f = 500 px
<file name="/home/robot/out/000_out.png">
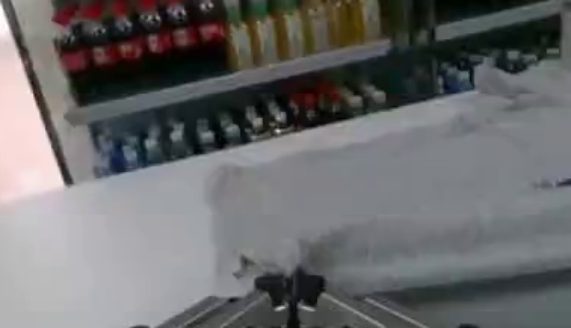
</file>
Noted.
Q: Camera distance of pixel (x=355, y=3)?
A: 1.35 meters
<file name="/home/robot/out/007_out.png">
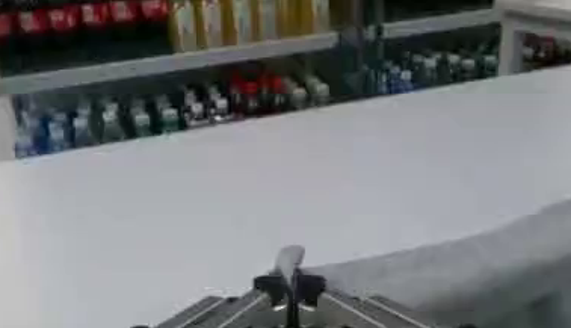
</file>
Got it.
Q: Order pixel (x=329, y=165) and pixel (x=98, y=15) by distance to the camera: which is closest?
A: pixel (x=329, y=165)
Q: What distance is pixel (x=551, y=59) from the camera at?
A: 1.63 meters
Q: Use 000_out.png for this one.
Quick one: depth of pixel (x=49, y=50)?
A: 1.30 meters
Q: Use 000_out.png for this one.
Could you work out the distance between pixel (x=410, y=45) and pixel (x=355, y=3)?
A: 0.19 meters
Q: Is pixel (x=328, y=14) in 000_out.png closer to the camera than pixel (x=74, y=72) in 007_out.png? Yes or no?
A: no
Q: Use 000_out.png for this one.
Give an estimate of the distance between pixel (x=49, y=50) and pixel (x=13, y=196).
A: 0.89 meters
